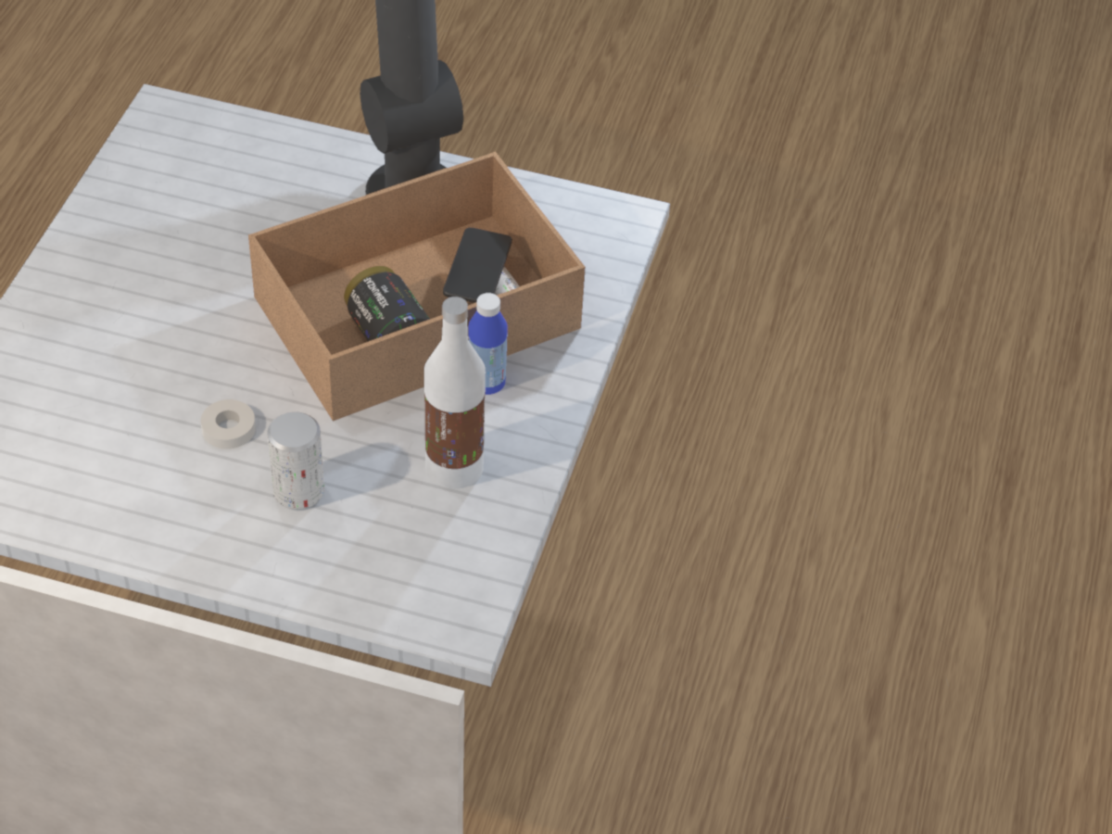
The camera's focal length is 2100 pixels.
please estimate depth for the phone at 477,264 approx. 2.91 m
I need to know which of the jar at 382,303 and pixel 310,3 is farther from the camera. pixel 310,3
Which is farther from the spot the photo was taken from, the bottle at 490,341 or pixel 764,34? pixel 764,34
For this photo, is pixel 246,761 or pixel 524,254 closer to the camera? pixel 246,761
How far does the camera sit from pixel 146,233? approx. 3.02 m
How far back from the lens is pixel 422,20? approx. 2.80 m
